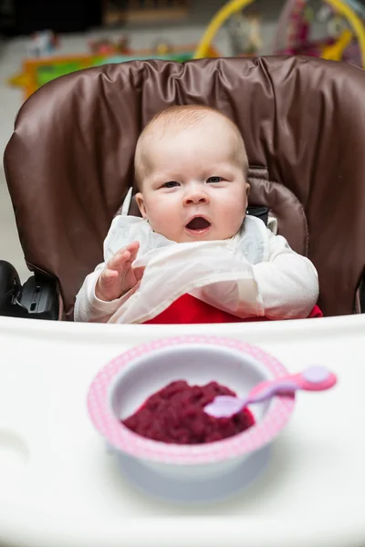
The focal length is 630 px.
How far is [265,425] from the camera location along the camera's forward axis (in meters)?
0.49

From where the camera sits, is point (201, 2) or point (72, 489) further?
point (201, 2)

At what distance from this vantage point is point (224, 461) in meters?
0.50

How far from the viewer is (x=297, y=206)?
1.15 meters

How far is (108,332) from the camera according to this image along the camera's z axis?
75cm

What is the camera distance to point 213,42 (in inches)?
160

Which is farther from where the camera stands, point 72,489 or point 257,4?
point 257,4

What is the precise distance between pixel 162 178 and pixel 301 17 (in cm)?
202

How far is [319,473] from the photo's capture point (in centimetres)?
54

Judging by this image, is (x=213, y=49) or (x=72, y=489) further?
(x=213, y=49)

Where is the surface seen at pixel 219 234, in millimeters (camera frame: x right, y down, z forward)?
(61, -64, 1039)

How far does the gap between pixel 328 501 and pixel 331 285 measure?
594 mm

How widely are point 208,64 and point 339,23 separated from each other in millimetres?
1782

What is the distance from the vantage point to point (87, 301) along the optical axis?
3.34ft

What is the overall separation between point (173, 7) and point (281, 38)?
245cm

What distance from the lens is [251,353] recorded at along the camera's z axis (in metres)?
0.58

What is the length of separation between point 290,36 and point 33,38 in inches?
92.2

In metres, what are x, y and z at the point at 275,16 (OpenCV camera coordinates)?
(0.70, -1.93, 4.75)

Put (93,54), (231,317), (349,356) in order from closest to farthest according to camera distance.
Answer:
(349,356)
(231,317)
(93,54)

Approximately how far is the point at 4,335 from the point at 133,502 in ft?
1.07

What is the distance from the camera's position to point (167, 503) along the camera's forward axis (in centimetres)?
52

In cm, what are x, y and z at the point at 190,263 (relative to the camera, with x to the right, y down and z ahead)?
(1, -2, 92)

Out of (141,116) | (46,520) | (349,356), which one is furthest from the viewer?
(141,116)
